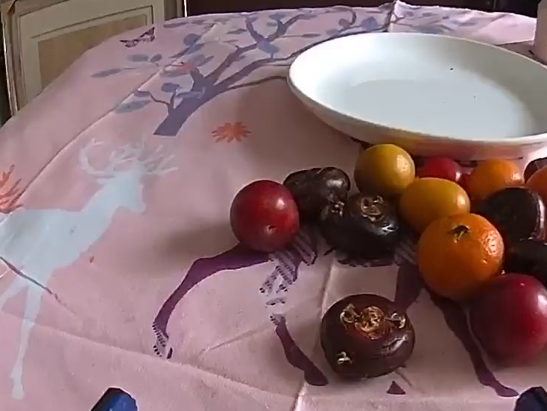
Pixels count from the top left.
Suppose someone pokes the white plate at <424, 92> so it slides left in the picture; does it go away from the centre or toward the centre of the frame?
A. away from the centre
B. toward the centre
B.
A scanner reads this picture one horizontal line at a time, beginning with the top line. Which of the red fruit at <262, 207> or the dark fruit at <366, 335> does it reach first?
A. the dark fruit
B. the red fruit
B.
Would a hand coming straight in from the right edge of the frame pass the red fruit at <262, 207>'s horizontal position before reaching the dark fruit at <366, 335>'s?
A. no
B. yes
A.
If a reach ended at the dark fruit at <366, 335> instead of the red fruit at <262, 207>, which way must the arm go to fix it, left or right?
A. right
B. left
B.
